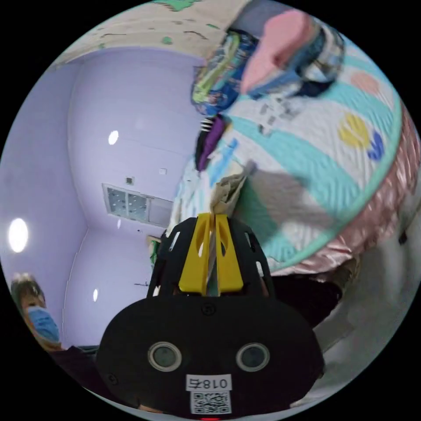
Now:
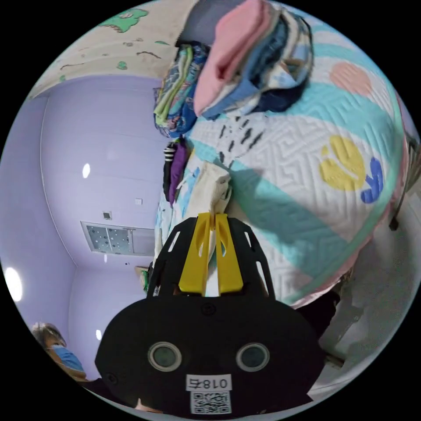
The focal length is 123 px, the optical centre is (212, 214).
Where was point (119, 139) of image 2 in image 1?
[153, 109]
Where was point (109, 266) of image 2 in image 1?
[121, 231]
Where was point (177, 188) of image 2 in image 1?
[209, 157]
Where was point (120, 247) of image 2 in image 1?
[136, 213]
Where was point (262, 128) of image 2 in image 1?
[300, 107]
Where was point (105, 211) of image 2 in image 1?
[128, 176]
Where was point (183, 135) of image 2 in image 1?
[221, 112]
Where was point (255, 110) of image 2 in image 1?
[296, 95]
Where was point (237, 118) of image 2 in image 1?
[278, 99]
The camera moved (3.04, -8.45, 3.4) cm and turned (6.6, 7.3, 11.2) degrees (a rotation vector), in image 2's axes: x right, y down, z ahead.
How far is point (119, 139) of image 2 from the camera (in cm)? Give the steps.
Match in image 1: (153, 109)
Lens distortion: too large to triangulate
Depth ≈ 109.0 cm
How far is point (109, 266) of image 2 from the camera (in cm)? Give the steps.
Match in image 1: (121, 231)
Lens distortion: too large to triangulate
Depth ≈ 233.9 cm
